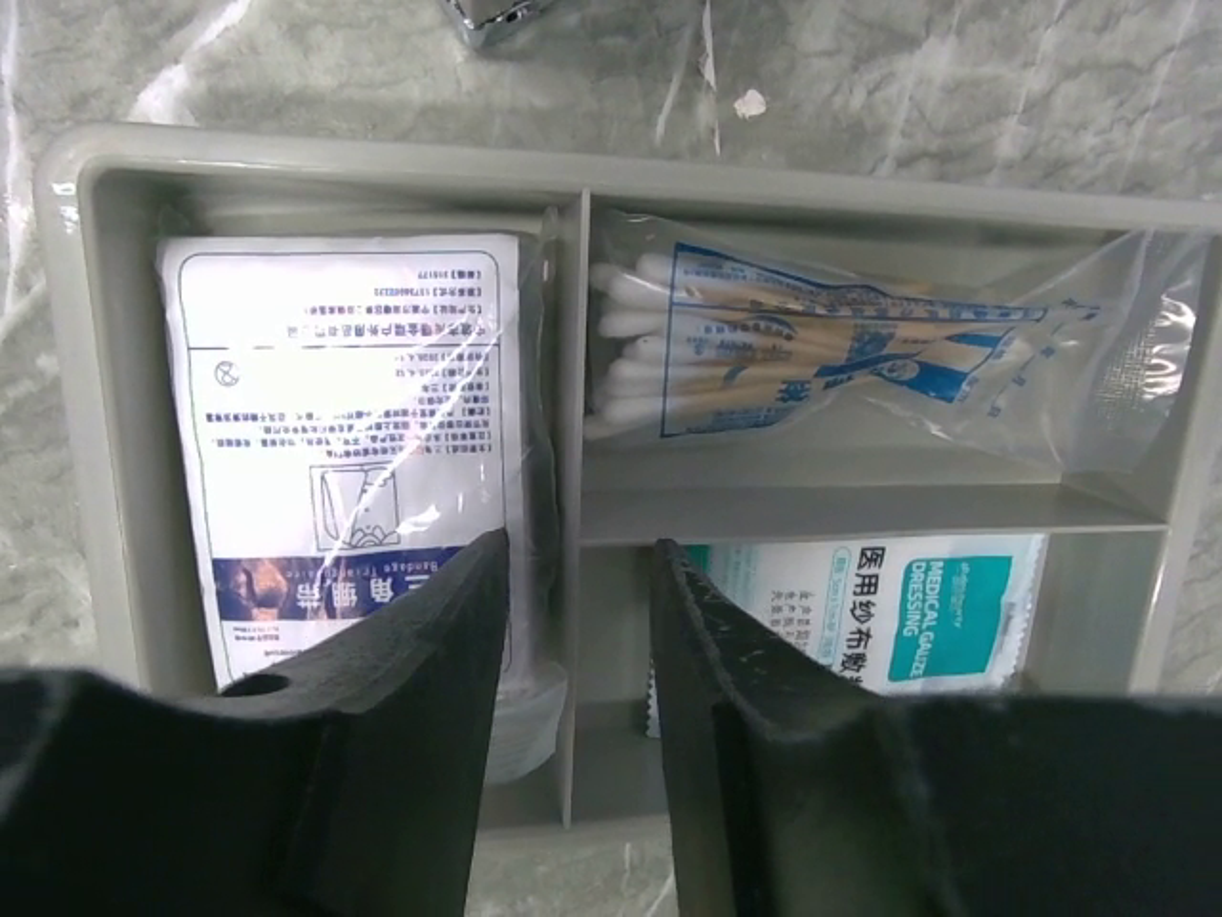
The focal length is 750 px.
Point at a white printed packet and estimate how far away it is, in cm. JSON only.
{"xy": [350, 373], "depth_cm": 14.0}
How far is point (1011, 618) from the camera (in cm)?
20.7
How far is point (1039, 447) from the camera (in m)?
0.180
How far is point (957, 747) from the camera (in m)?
0.032
